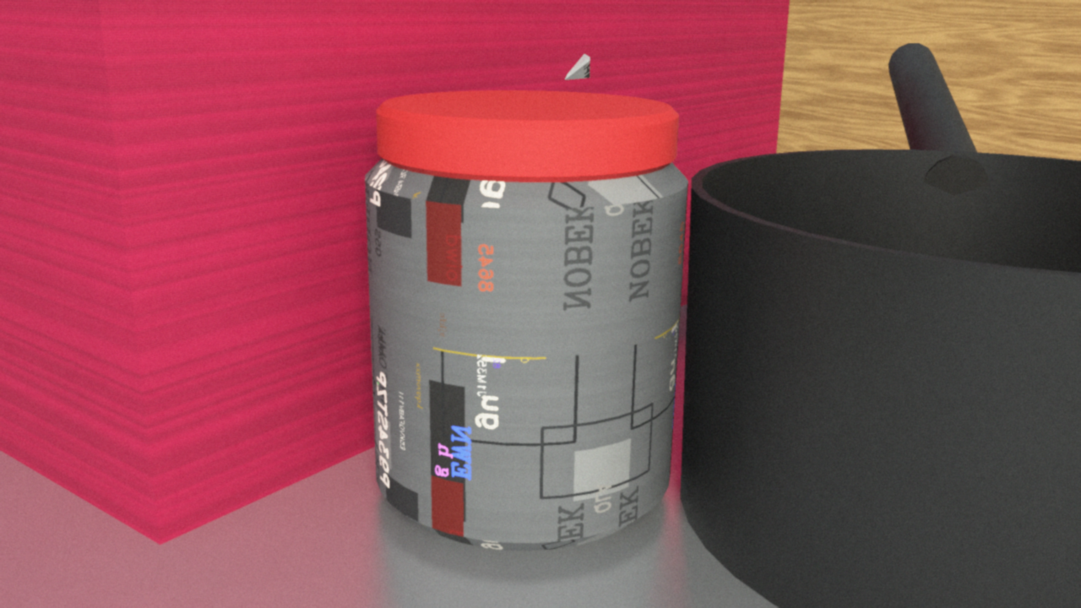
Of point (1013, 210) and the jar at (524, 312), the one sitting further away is point (1013, 210).
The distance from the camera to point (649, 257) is 0.250 m.
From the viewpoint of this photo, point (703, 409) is 0.263 m away.
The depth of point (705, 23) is 0.447 m.
